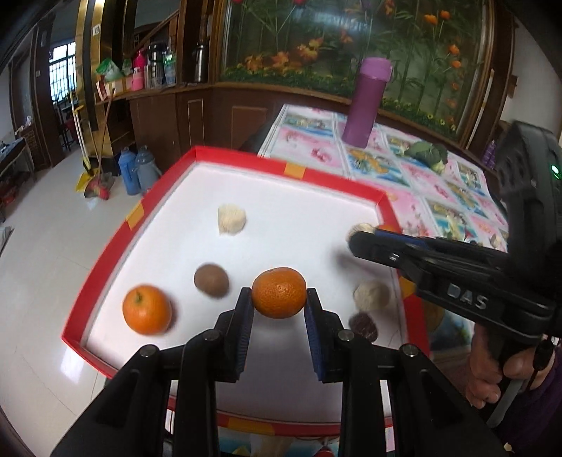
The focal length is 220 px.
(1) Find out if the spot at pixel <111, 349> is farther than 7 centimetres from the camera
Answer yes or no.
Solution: yes
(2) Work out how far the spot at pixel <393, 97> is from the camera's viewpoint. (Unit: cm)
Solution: The depth of the spot at pixel <393, 97> is 100.2 centimetres.
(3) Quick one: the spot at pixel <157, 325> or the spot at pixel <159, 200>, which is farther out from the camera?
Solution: Of the pair the spot at pixel <159, 200> and the spot at pixel <157, 325>, the one farther out is the spot at pixel <159, 200>.
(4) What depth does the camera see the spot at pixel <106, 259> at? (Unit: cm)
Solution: From the viewpoint of this photo, the spot at pixel <106, 259> is 12.6 centimetres away.
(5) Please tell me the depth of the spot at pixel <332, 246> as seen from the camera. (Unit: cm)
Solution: From where the picture was taken, the spot at pixel <332, 246> is about 20.2 centimetres away.
